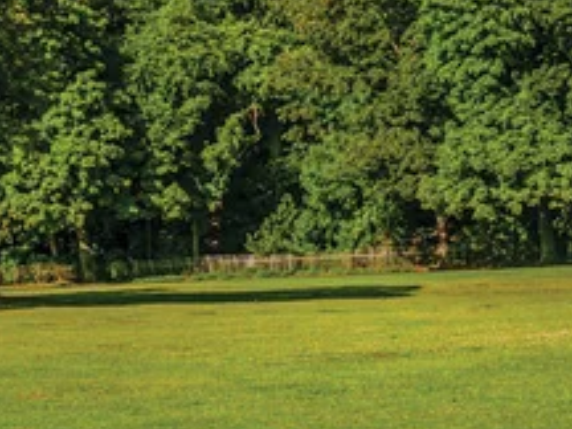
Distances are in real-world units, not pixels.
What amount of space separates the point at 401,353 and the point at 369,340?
173 inches

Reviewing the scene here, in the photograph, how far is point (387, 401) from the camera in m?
25.9

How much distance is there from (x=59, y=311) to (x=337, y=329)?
18547 mm

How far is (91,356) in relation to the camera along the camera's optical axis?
37.6 meters

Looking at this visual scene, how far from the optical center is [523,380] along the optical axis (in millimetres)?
28491

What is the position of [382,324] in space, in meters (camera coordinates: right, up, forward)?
(2.33, -2.65, 46.25)

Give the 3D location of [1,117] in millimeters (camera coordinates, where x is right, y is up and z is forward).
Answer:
(-9349, 3173, 62553)

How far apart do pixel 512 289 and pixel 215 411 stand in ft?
144

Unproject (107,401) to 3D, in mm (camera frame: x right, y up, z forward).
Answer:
(-2566, -2678, 27466)

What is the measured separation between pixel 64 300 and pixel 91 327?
22.3 meters

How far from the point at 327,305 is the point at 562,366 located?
29.0 metres

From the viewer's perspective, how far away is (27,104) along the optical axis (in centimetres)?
6436

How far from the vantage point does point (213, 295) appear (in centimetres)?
7307

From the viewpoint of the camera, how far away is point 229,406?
2594 cm

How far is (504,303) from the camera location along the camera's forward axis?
186ft

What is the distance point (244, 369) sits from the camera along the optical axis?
107ft

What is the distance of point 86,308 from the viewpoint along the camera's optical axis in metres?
62.9
